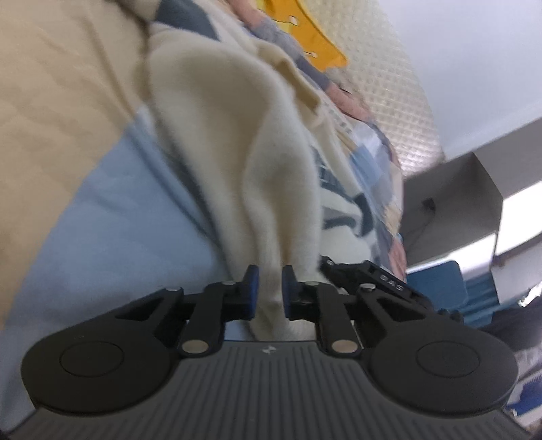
<question>How far from the camera would you say the large fluffy cream sweater near [237, 152] is in centimeters?</question>
<answer>Around 17.4 cm.</answer>
<question>Taking the quilted headboard near [400, 85] as the reference, how far behind it is the grey box near [457, 193] in depth in centimeters?</question>
<answer>Around 47.8 cm.</answer>
<question>How far does the point at [346, 302] lie from the point of view of this shot in centimeters?</question>
<answer>Around 9.0 cm.</answer>
<question>Give me the range from the camera to the point at [144, 329]. Answer in centimeters.</question>
<answer>Around 6.2 cm.</answer>
<question>Which lies at the greater depth: the light blue sheet near [119, 220] or the point at [248, 188]?</question>
<answer>The point at [248, 188].</answer>
<question>What's the z-distance of the point at [144, 306] from the camera in centimeters?</question>
<answer>Around 7.9 cm.</answer>
<question>Give me the depth of the point at [427, 116]. Answer in centimeters.</question>
<answer>Around 119.7 cm.</answer>
<question>How far apart, point to point, are the quilted headboard near [400, 85] and the light blue sheet near [119, 220] in centimeters?</question>
<answer>Around 140.9 cm.</answer>
